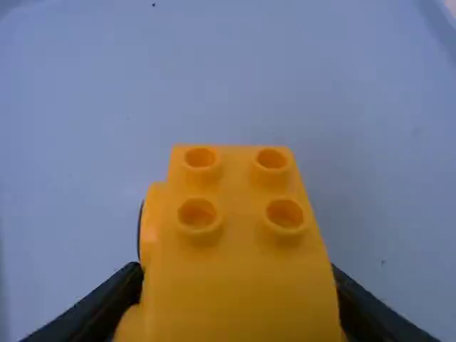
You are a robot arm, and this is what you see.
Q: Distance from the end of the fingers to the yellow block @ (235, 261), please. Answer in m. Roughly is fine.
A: 0.03 meters
